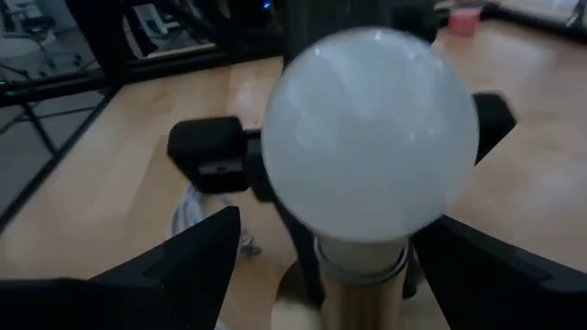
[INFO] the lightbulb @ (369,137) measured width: 5.2 cm
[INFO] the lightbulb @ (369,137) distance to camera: 6.7 cm
